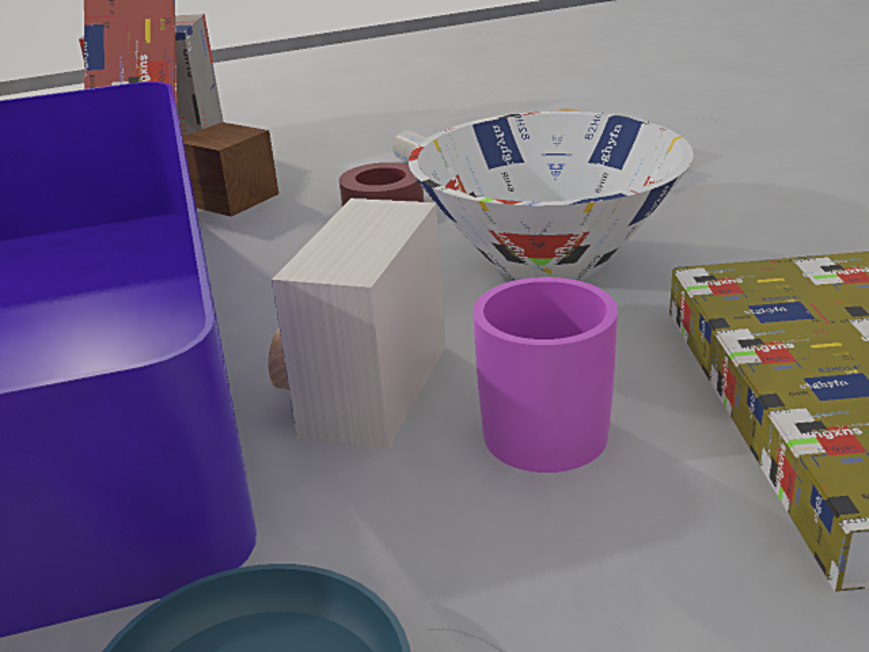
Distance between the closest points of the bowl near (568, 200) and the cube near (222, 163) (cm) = 13.8 centimeters
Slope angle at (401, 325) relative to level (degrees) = 90 degrees
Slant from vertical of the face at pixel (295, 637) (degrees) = 90 degrees
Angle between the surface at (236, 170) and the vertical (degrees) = 0 degrees
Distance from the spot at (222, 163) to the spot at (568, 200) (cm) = 21.4 centimeters
